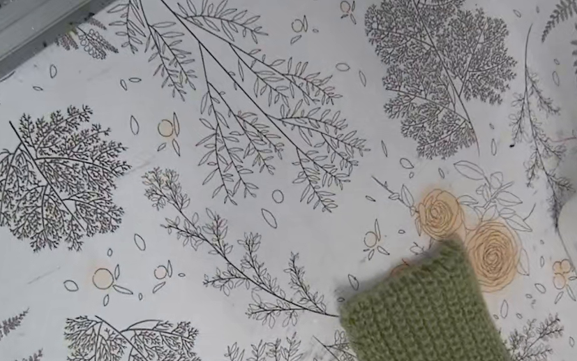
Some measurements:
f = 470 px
checking depth order, the spot at (75,138) or the spot at (498,77) nearer the camera?
The spot at (75,138), it seems.
the spot at (340,309) further from lens than the spot at (52,300)
(Y/N)
Y
Depth reading at the spot at (69,159) (m)?
The camera is 0.219 m from the spot at (69,159).
I want to know how far the spot at (312,264) is from the camera. Use m.
Somewhere near 0.244 m.
